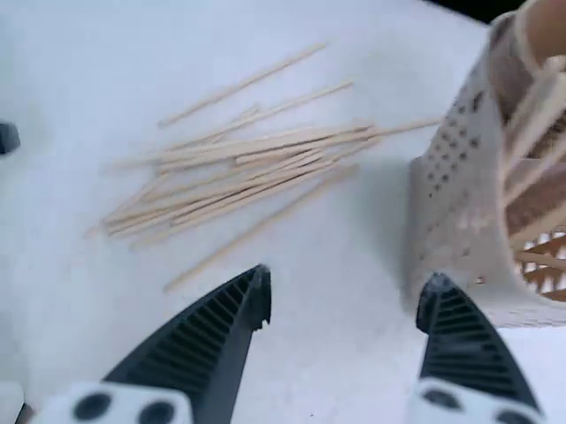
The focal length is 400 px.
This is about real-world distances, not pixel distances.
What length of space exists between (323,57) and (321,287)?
0.741ft

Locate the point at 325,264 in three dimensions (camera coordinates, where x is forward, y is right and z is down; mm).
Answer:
(341, 40, 50)

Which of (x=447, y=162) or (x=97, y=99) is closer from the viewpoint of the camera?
(x=447, y=162)

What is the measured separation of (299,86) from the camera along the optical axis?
1.288 feet

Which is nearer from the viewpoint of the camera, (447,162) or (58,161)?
(447,162)

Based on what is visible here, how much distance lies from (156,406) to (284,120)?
332 mm

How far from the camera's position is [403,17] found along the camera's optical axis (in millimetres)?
406

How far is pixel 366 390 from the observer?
31.2 cm

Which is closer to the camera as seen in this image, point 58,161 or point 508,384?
point 508,384

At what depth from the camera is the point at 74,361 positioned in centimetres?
30.8

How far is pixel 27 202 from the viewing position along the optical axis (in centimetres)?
35.1

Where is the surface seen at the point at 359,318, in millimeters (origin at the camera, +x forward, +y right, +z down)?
(328, 66, 92)

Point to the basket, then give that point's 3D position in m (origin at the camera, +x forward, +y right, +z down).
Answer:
(460, 203), at (0.231, 0.104, -0.002)

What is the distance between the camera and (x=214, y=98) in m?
0.384

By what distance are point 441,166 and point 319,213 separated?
4.64 inches

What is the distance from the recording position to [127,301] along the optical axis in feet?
1.053

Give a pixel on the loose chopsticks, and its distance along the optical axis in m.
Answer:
(248,168), 0.364 m

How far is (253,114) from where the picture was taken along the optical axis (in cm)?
38.2

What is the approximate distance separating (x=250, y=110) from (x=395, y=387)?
0.880ft
